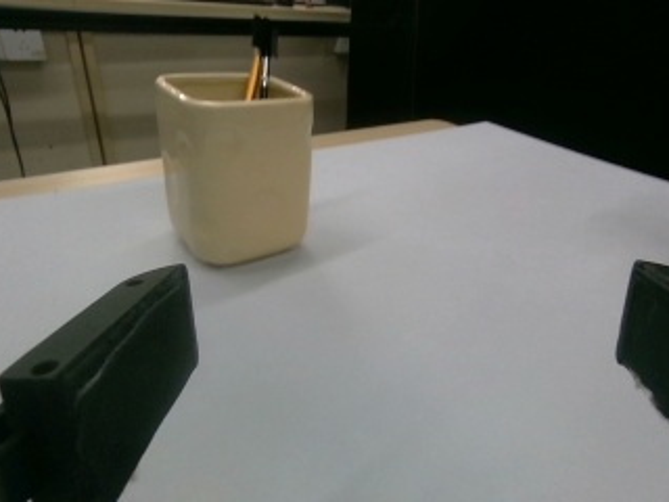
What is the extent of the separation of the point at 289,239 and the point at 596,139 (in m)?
0.976

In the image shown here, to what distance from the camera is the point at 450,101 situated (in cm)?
140.2

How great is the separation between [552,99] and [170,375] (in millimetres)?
1221

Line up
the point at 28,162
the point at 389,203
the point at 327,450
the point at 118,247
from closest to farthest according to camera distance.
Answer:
the point at 327,450 → the point at 118,247 → the point at 389,203 → the point at 28,162

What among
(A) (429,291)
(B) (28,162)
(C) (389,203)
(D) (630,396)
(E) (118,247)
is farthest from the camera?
(B) (28,162)

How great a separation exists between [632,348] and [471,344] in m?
0.183

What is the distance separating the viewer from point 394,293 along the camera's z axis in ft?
0.979

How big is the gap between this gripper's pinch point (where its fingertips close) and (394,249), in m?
0.237

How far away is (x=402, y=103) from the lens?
1548 millimetres

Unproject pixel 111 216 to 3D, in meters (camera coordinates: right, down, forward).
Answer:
(-0.171, -0.027, 0.361)

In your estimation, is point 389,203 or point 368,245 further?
point 389,203

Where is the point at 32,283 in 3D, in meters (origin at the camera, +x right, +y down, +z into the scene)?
(-0.181, 0.020, 0.284)

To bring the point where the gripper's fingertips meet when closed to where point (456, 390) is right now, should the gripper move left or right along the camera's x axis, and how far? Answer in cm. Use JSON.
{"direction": "right", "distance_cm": 4.6}

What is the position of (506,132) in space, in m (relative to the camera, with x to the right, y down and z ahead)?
(0.261, -0.178, 0.668)

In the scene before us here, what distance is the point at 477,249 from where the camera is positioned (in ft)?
1.169

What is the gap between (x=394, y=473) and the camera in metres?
0.187

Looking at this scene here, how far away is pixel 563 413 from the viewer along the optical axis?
0.218m

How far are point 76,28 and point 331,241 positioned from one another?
867 millimetres

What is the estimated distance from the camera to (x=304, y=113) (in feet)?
0.930

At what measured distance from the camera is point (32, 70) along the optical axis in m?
1.206

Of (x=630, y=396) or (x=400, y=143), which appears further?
(x=400, y=143)

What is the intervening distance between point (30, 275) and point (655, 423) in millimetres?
362

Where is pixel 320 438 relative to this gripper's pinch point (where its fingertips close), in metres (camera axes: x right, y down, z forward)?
(-0.022, 0.075, 0.088)

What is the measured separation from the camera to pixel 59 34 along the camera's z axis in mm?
1212

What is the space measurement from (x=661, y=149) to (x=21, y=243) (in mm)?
1081

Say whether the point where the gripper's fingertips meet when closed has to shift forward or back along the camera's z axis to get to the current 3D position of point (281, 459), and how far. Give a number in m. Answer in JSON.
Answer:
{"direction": "forward", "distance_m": 0.078}
